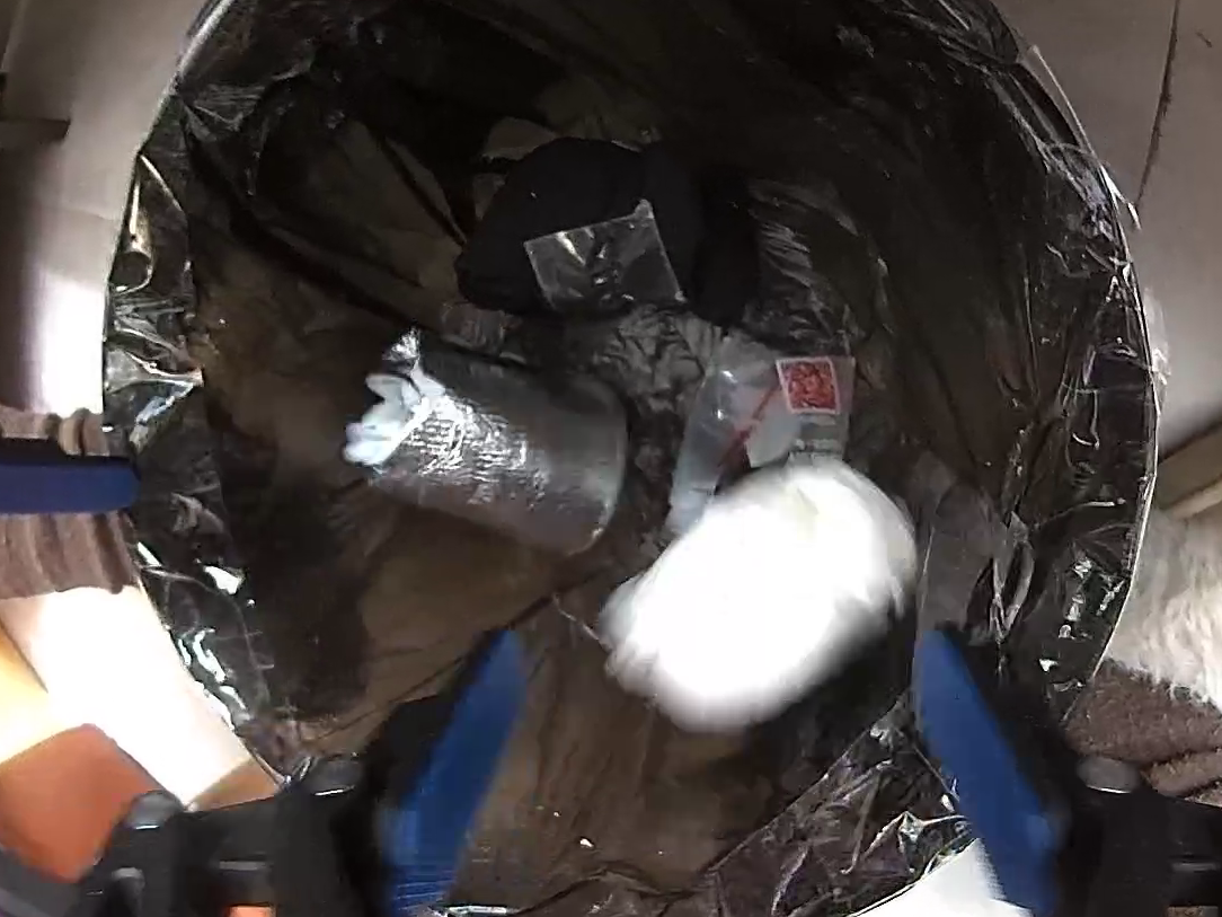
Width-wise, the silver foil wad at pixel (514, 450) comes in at fifty-two millimetres.
